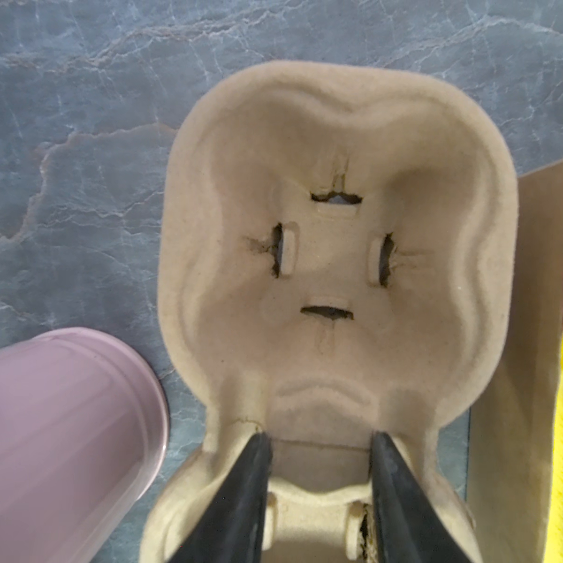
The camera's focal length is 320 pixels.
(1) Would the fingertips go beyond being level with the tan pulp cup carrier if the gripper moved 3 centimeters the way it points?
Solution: no
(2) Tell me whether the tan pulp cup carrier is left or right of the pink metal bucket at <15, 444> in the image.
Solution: right
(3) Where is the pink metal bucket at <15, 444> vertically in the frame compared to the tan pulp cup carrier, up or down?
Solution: down
